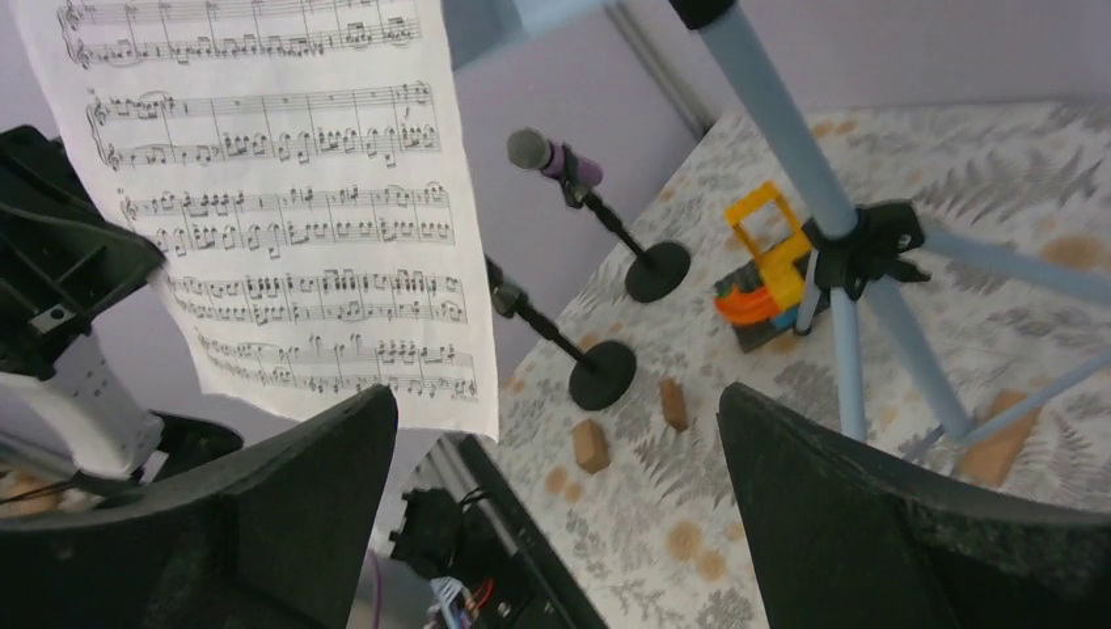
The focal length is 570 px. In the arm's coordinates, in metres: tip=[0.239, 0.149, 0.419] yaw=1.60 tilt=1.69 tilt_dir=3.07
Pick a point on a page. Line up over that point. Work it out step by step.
Page: at (288, 197)
Where the gripper would land: below the picture
Gap right in the picture ≈ -0.099 m
Gap up in the picture ≈ 0.123 m
Picture right, in the arm's axes = (cos(yaw), sin(yaw)) = (cos(1.60), sin(1.60)) = (-0.029, 1.000)
Picture up, in the arm's axes = (-sin(yaw), cos(yaw)) = (-1.000, -0.029)
Move = gap right · picture right + gap up · picture up = -0.099 · (-0.029, 1.000) + 0.123 · (-1.000, -0.029) = (-0.120, -0.103) m
New position = tip + move = (0.239, 0.149) + (-0.120, -0.103) = (0.119, 0.046) m
Length of the move = √((-0.120)² + (-0.103)²) = 0.158 m
Lined up before the move (within 0.02 m)? 0.158 ≥ 0.02, so no
